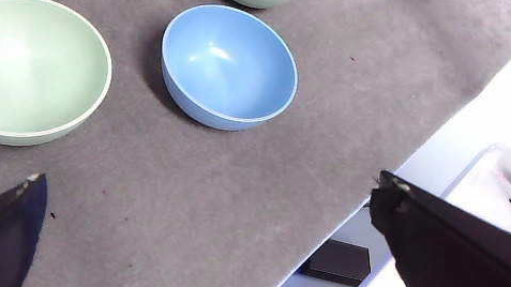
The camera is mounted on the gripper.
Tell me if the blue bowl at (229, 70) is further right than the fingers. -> Yes
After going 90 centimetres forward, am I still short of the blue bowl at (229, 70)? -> No
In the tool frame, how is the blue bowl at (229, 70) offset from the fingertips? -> Right 1.8 centimetres; down 8.7 centimetres; forward 37.7 centimetres
